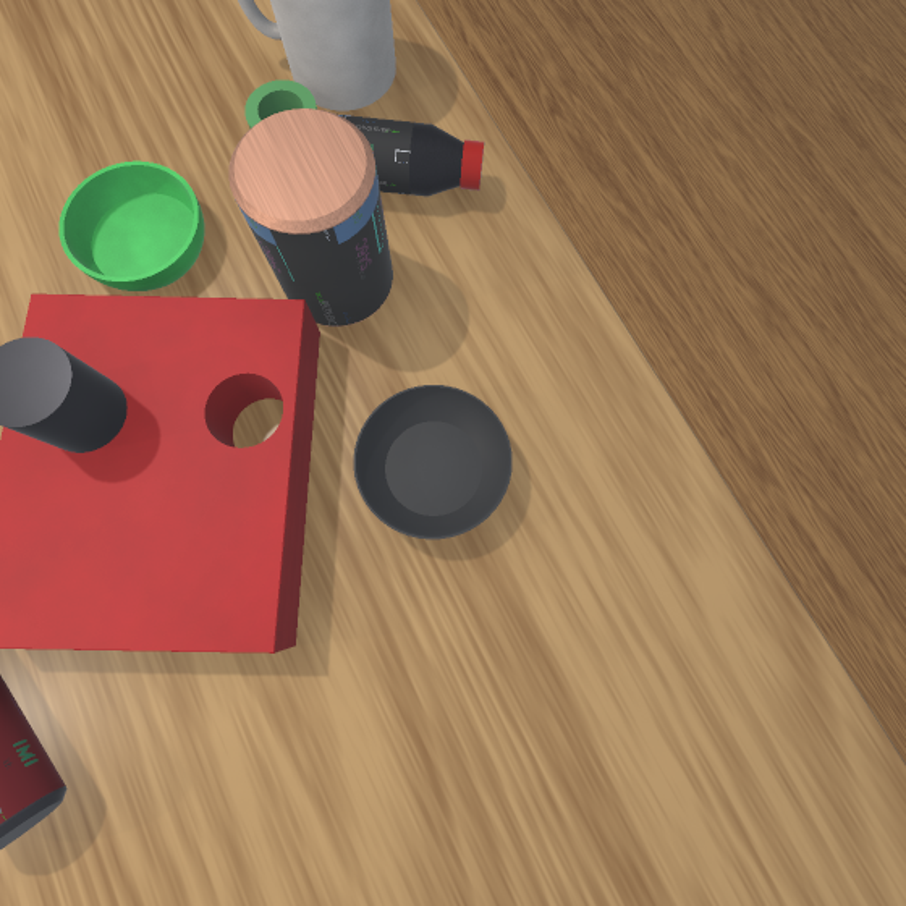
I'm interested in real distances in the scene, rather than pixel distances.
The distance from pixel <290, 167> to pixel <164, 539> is 20.3 centimeters.
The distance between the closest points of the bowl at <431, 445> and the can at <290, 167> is 6.5 centimeters.
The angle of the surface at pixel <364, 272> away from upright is 0 deg.
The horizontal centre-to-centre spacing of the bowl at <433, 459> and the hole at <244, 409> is 10.9 centimeters.
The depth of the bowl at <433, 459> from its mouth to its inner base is 2.2 centimeters.
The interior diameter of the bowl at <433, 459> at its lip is 9.0 centimeters.
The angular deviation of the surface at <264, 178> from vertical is 90 deg.
